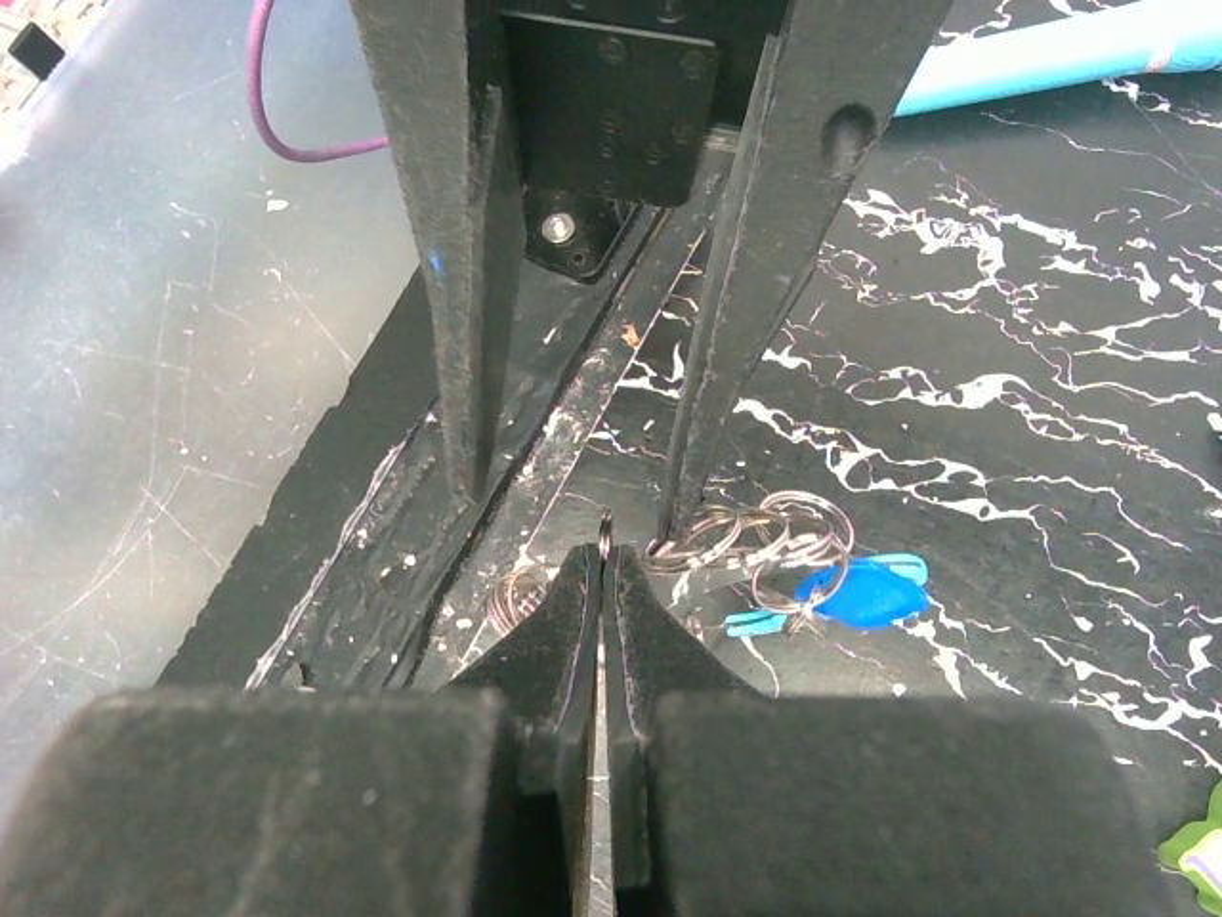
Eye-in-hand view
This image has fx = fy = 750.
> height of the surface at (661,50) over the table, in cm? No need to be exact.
28 cm
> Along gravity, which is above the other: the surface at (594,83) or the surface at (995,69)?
The surface at (594,83)
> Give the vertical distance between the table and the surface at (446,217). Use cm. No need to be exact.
28 cm
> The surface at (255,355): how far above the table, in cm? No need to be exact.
0 cm
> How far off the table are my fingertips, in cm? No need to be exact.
24 cm
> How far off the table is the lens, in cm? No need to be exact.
38 cm
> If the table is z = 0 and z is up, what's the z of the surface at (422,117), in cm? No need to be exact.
30 cm
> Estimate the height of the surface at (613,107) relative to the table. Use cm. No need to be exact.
27 cm
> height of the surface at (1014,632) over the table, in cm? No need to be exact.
0 cm
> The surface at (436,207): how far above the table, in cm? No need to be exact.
29 cm
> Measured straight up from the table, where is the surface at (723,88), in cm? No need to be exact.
27 cm
